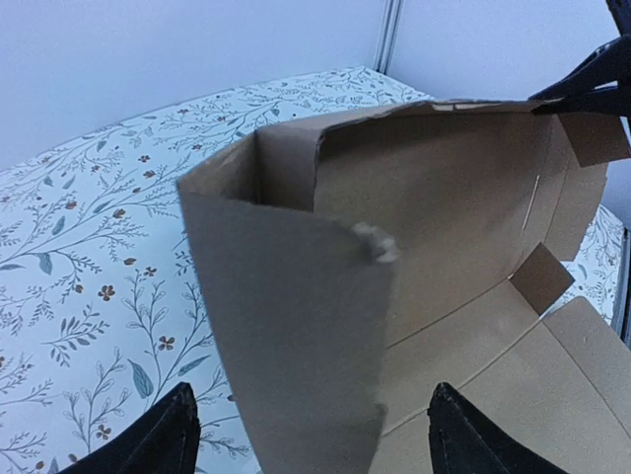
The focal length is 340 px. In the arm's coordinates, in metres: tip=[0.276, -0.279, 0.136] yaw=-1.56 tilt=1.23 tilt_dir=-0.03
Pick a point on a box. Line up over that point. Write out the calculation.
Box: pixel (483, 192)
Where the gripper would land: (288, 458)
Offset right in the picture ≈ 0.121 m
Offset up in the picture ≈ 0.141 m
Picture right, in the arm's axes = (cos(yaw), sin(yaw)) = (cos(-1.56), sin(-1.56)) = (0.011, -1.000)
Picture up, in the arm's axes = (-sin(yaw), cos(yaw)) = (1.000, 0.011)
Move = offset right × picture right + offset up × picture up = 0.121 × (0.011, -1.000) + 0.141 × (1.000, 0.011) = (0.142, -0.119) m
Goal = tip + move = (0.276, -0.279) + (0.142, -0.119) = (0.418, -0.398) m
Distance to move = √(0.142² + (-0.119)²) = 0.185 m
Already lined up (within 0.02 m)? 0.185 ≥ 0.02, so no
